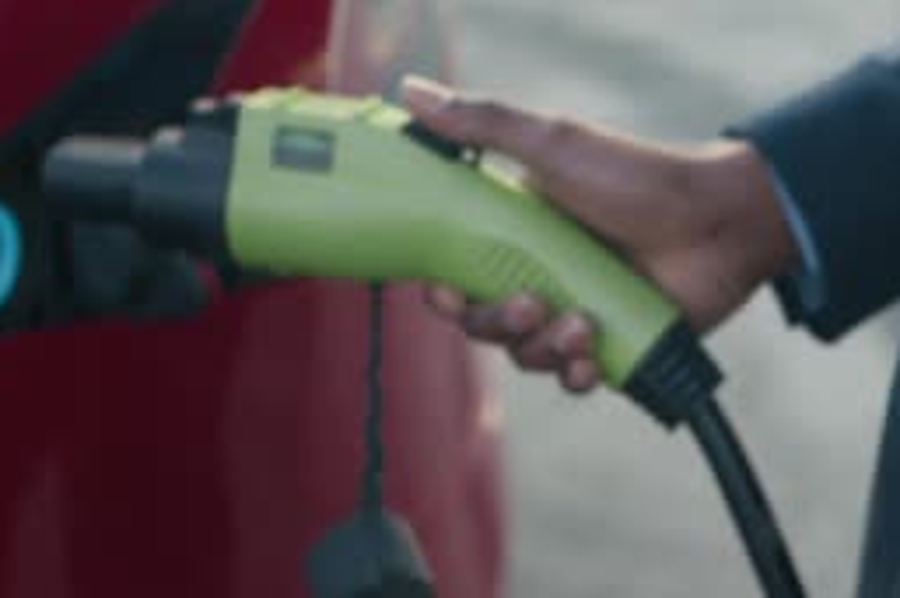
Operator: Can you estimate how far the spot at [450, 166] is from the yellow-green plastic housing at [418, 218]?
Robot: ~0.03 m
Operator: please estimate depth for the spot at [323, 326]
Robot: ~1.28 m
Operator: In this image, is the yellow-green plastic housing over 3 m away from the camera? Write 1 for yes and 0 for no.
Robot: 0
